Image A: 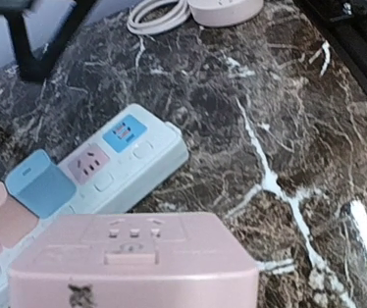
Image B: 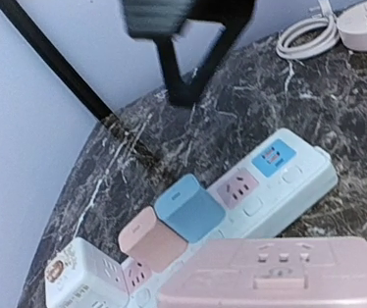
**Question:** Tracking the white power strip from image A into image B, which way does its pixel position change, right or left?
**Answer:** right

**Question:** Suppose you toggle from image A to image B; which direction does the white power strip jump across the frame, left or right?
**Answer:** right

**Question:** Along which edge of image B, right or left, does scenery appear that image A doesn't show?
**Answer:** left

